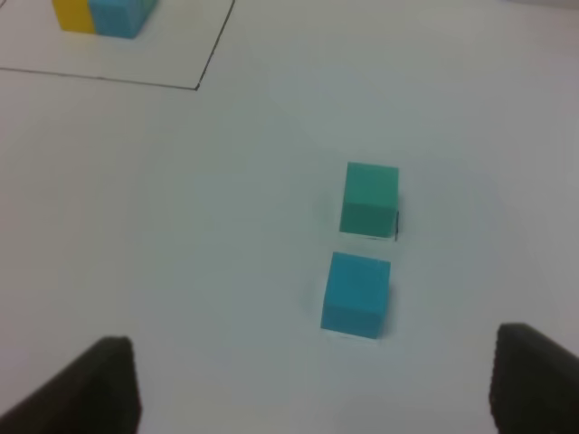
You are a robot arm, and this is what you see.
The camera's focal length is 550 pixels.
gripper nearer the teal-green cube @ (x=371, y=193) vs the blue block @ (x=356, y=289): The blue block
